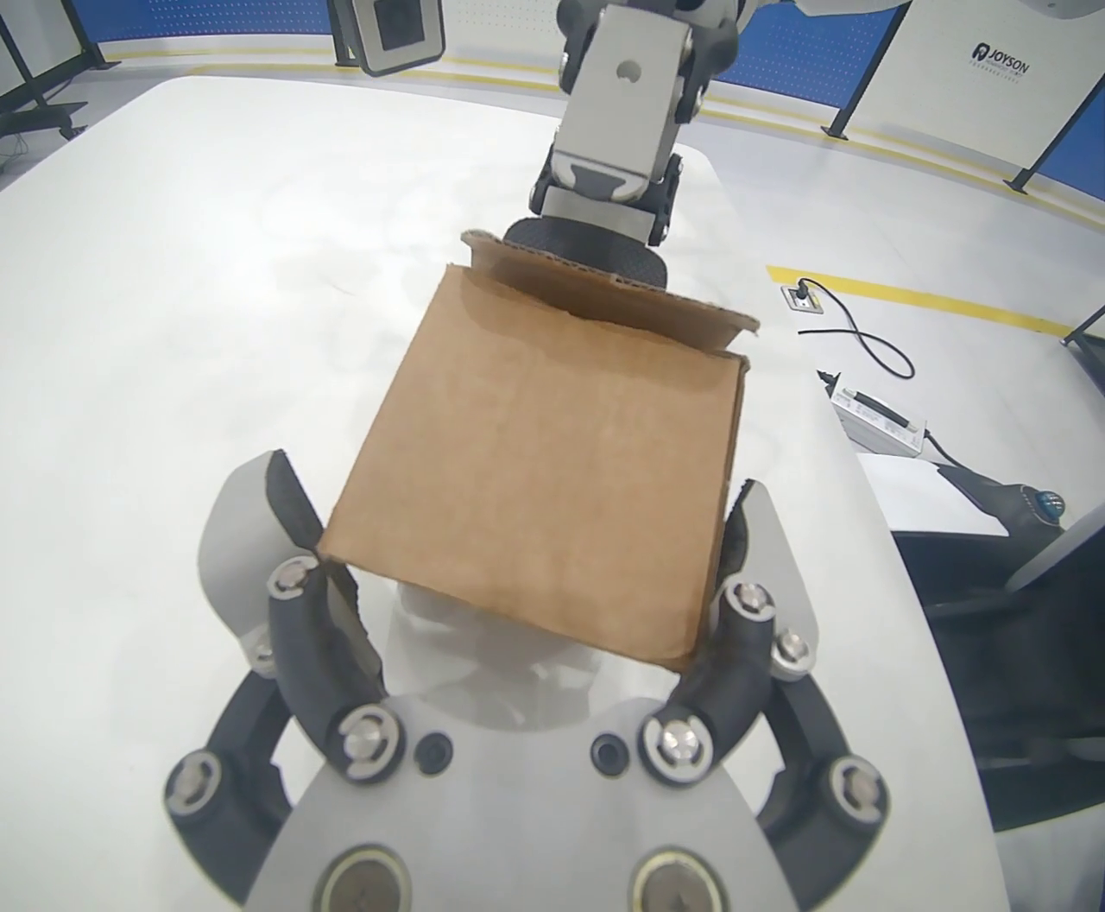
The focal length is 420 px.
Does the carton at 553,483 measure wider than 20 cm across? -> No
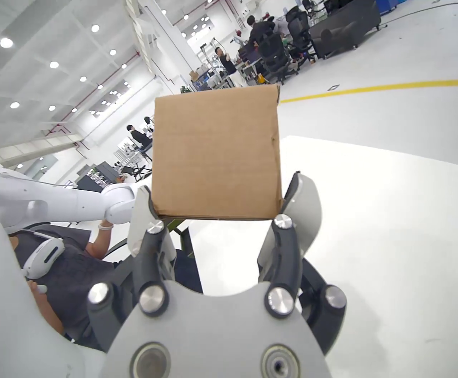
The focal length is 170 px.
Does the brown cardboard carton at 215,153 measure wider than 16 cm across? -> No
